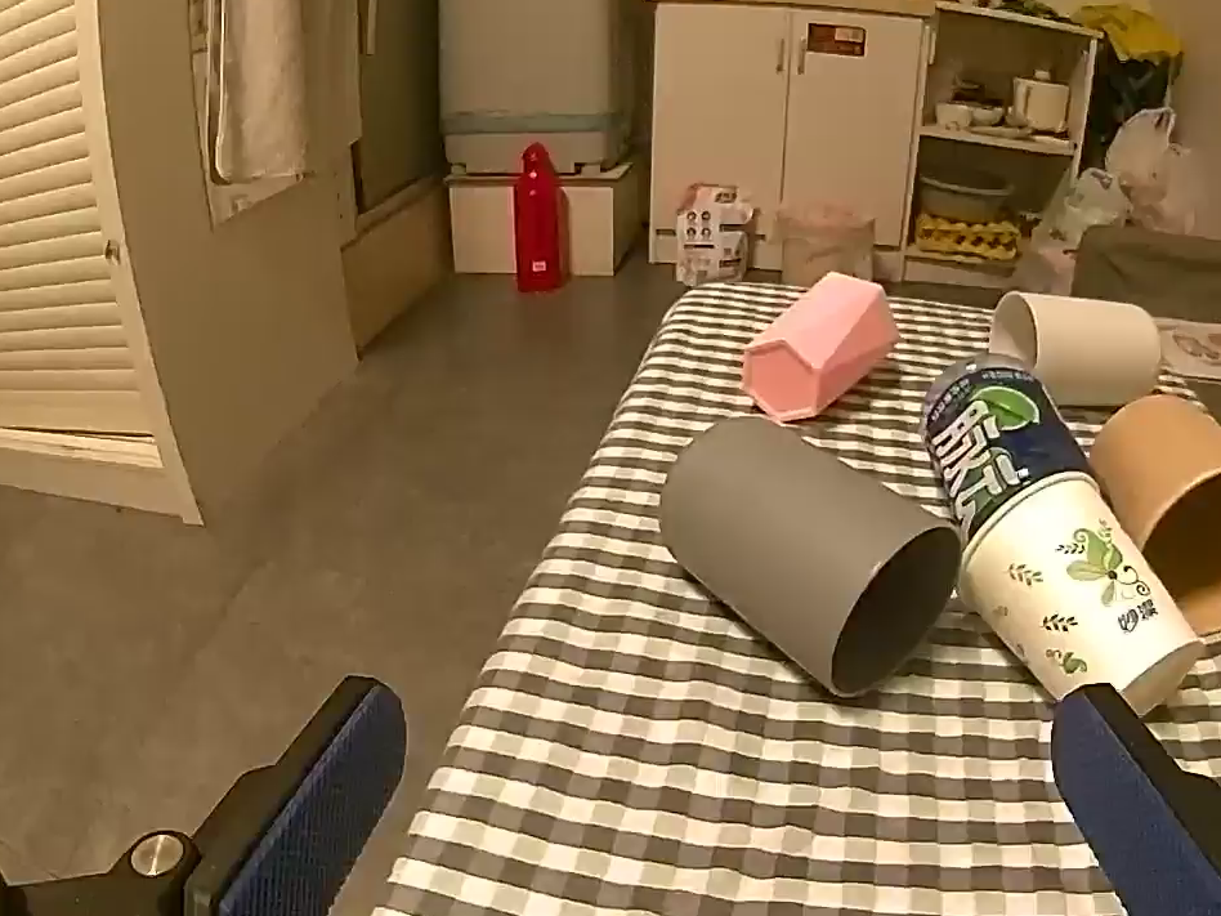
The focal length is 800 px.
Q1. Would a rightward swipe starting at the grey cup near (808, 567), as seen by the camera, head toward the blue printed cup near (994, 432)?
A1. Yes.

Q2. From the camera's view, does putting your hand on the left side of the grey cup near (808, 567) and pushing move the grey cup near (808, 567) toward the white cup near (1078, 348)?
A2. Yes.

Q3. Would pushing the white cup near (1078, 348) toward the pink faceted cup near (821, 348) send it rightward in this image?
A3. No.

Q4. If a lamp at the camera lit two equally pale objects, which would get less light, the grey cup near (808, 567) or the pink faceted cup near (821, 348)?
A4. The pink faceted cup.

Q5. Relative to the pink faceted cup near (821, 348), is steering to the left a move away from or toward it?
A5. Away from.

